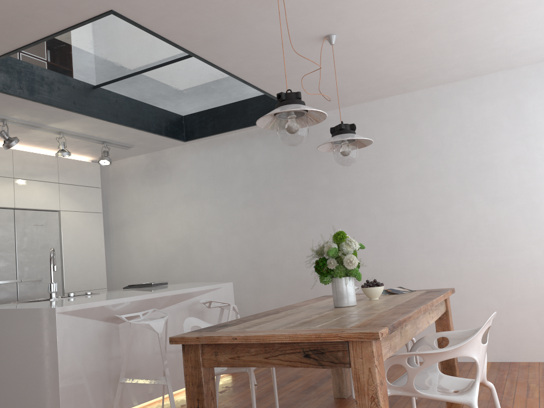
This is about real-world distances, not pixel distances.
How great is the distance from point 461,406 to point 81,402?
2451mm

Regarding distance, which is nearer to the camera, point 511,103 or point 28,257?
point 511,103

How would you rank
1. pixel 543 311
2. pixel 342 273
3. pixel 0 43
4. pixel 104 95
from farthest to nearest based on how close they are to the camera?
1. pixel 104 95
2. pixel 543 311
3. pixel 0 43
4. pixel 342 273

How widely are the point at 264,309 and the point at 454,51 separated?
10.2 feet

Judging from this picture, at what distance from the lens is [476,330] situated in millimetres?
2523

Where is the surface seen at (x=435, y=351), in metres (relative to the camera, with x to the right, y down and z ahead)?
(0.67, 0.61, 2.15)

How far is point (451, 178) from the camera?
15.5 feet

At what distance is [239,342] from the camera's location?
7.08ft

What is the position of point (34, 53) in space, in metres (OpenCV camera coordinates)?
(-1.85, -1.17, 4.02)

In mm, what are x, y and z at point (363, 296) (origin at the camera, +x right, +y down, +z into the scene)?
(632, 639, 3590)

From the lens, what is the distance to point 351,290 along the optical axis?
9.66ft

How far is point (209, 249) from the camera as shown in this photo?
5.87 m

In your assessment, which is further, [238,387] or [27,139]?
[27,139]

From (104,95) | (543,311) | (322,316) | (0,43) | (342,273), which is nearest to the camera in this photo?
(322,316)

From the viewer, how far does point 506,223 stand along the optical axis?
449cm

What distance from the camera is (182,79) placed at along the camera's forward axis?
15.9 feet

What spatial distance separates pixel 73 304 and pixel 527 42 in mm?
3827

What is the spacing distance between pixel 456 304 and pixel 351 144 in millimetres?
2138

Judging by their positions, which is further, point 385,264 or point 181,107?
point 181,107

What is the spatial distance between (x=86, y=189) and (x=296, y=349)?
4713 millimetres

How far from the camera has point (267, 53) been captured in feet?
12.1

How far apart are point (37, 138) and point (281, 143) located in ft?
8.23

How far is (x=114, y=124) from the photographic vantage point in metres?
5.04
